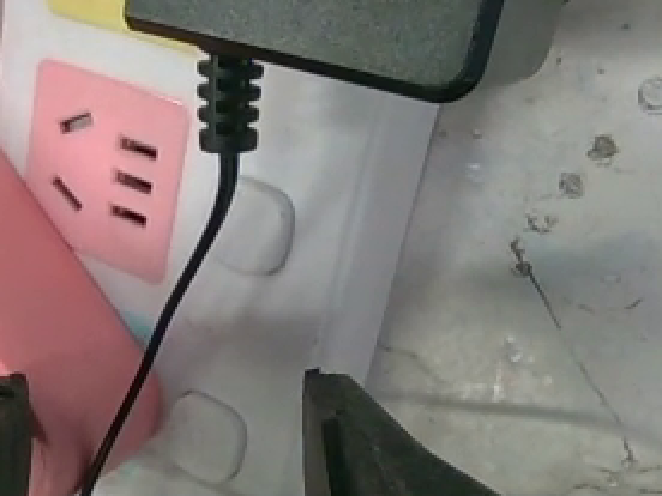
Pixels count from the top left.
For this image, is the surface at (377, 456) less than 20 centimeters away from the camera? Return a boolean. true
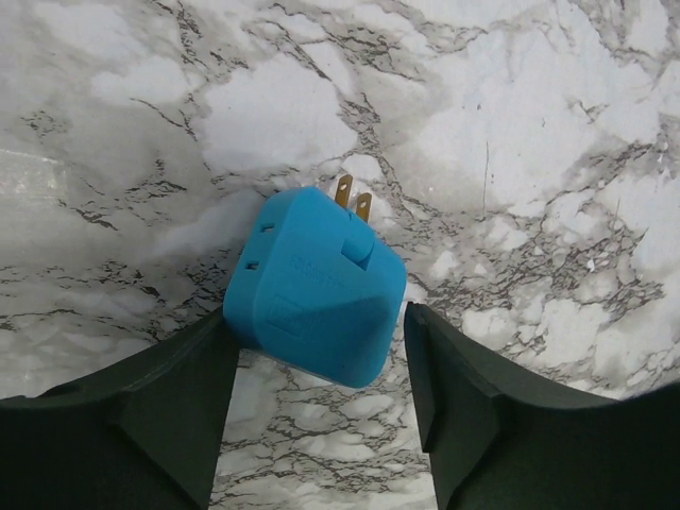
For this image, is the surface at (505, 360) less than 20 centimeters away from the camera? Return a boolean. true
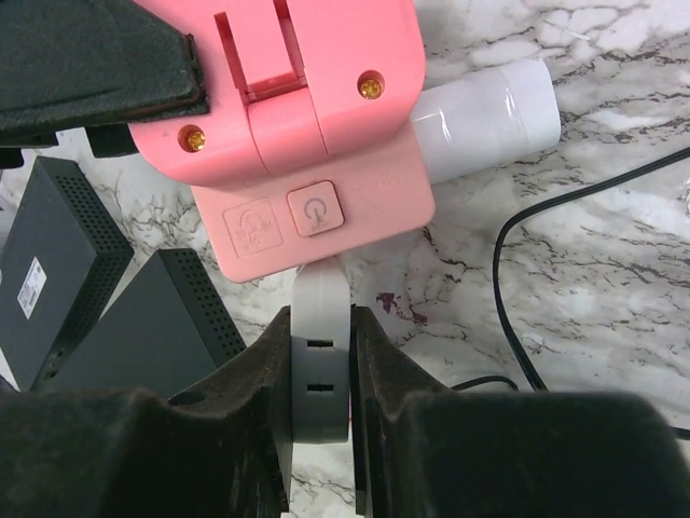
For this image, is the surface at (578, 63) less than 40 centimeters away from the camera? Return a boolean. true
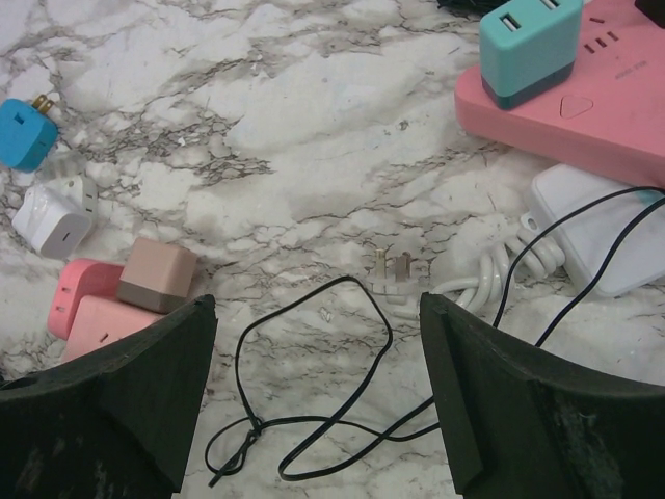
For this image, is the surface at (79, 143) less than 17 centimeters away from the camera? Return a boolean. false
